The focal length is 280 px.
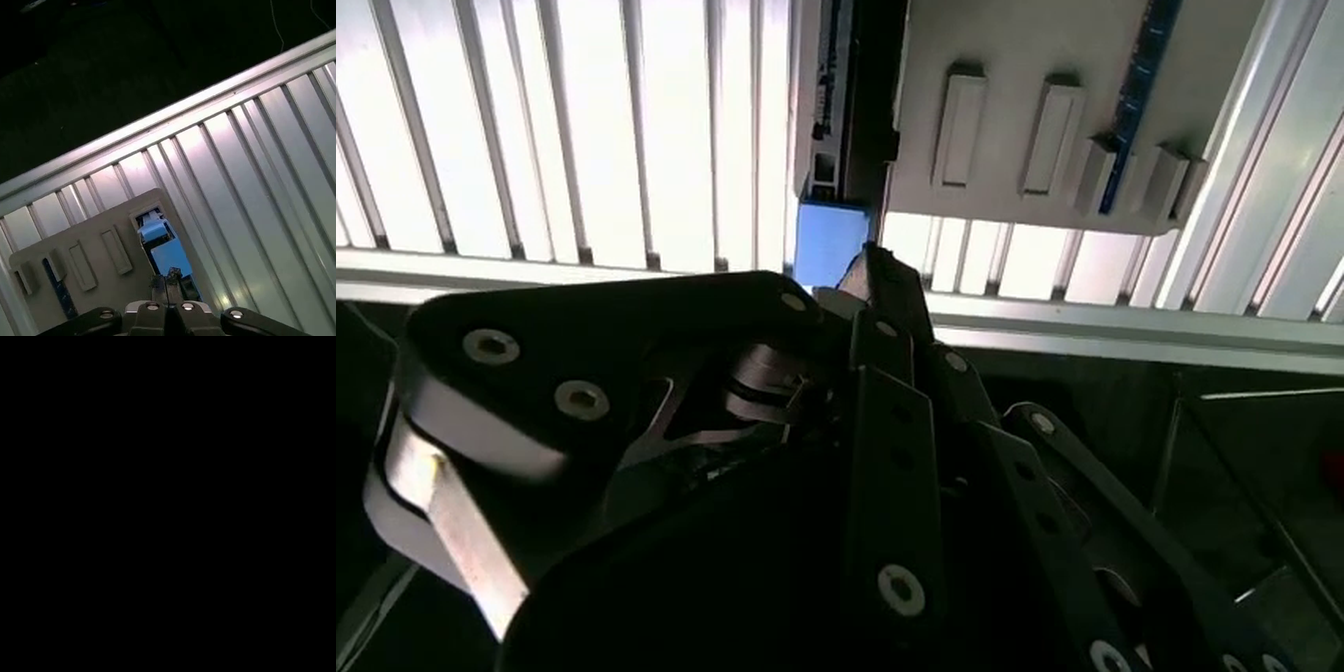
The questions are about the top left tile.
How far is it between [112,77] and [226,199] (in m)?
0.956

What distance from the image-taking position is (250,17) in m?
1.238

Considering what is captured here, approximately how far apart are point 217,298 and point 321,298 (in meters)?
0.131

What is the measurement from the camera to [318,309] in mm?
357

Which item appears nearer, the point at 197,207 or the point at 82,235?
the point at 82,235

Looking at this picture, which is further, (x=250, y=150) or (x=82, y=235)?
(x=250, y=150)

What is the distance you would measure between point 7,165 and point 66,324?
117.4 centimetres

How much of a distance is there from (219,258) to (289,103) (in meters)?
0.218

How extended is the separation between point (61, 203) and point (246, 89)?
277 mm

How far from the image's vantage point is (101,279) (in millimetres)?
324

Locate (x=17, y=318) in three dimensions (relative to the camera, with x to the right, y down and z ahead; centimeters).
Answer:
(-18.4, 18.4, 32.0)

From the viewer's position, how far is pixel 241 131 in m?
0.364

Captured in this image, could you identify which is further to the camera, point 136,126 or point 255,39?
point 255,39

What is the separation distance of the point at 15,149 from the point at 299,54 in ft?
3.565

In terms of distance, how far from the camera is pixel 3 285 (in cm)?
32.2

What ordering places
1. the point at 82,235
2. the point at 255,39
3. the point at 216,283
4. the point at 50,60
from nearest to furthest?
the point at 82,235, the point at 216,283, the point at 50,60, the point at 255,39

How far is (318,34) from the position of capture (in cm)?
127.8

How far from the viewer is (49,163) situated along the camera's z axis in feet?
1.101

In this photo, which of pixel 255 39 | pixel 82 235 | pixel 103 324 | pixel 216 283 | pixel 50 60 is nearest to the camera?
pixel 103 324

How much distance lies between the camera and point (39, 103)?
3.687ft

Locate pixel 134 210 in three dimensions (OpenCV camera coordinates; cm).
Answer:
(-3.9, 5.1, 32.6)

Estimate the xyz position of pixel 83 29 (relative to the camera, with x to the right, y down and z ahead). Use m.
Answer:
(-0.360, -0.592, 1.162)

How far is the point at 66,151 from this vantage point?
111.7 centimetres
